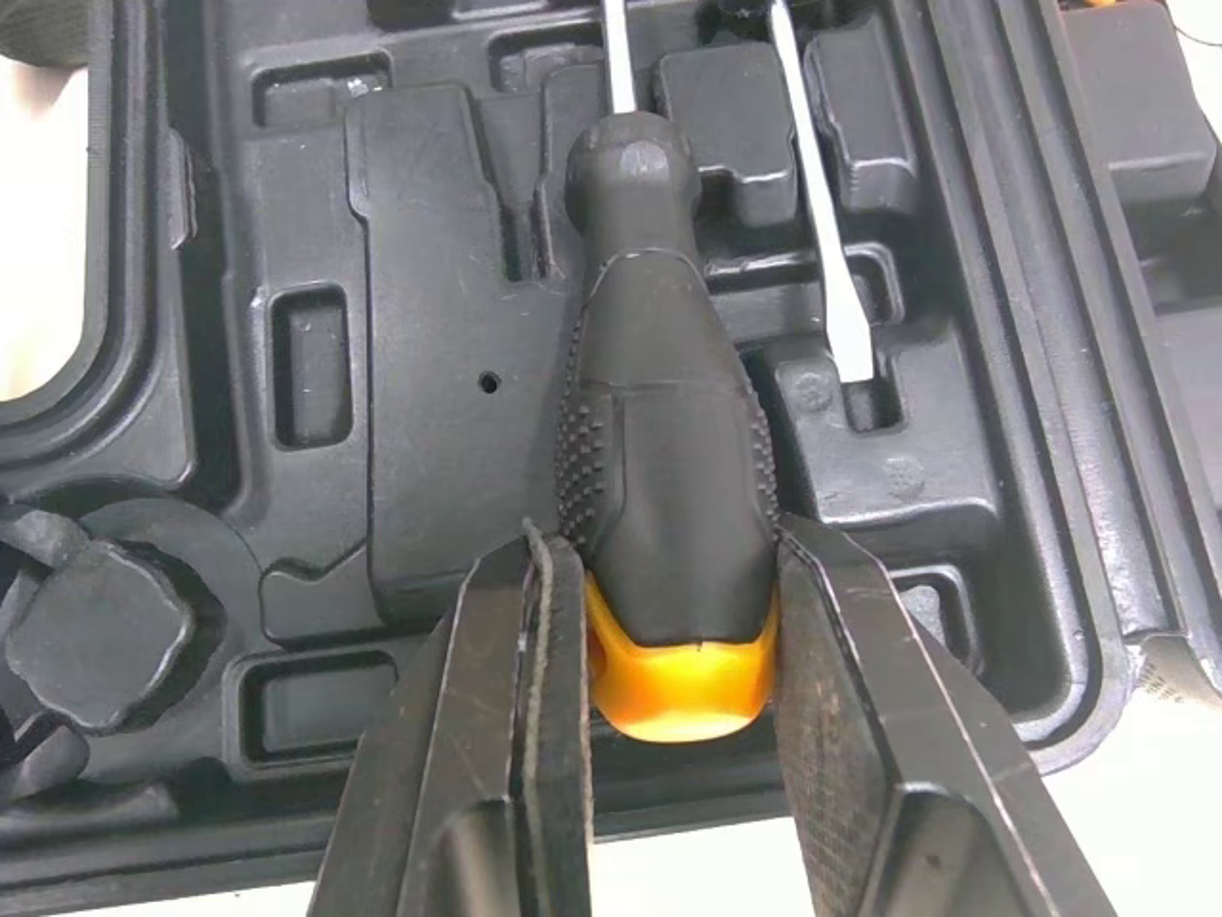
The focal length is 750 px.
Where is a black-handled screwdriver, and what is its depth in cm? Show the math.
Position in the image: (659, 442)
Edges: (570, 371), (744, 369)
Apparent span = sqrt((744 - 570)**2 + (371 - 369)**2) = 174 px
Actual span ~ 2.2 cm
Distance = focal length * actual span / apparent span = 750 * 2.2 / 174 = 9.5 cm
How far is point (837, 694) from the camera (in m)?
0.07
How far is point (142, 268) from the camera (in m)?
0.12
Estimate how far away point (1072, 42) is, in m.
0.12
